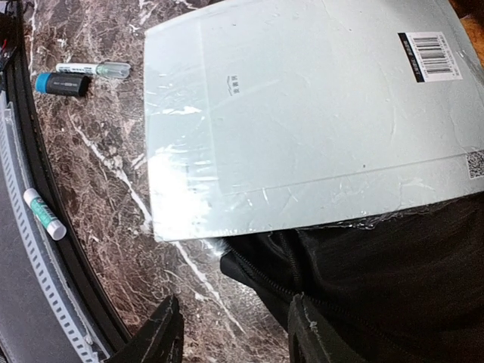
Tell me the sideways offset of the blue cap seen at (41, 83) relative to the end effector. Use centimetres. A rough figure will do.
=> Left: 24 cm
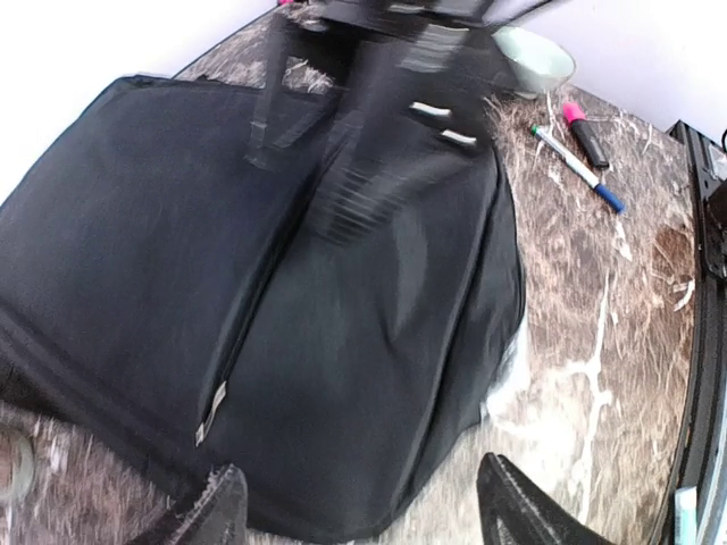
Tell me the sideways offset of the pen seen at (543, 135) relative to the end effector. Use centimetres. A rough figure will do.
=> Right: 21 cm
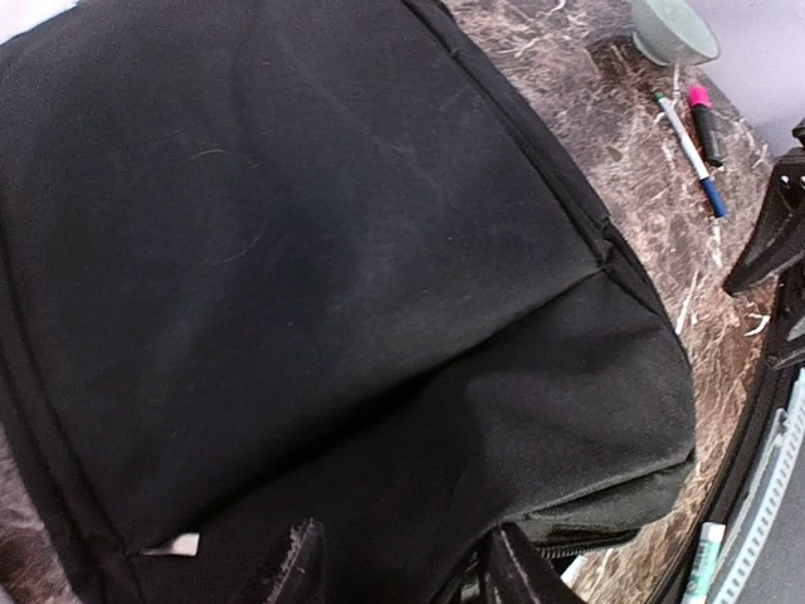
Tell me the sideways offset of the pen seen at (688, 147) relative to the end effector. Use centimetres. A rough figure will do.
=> Right: 29 cm
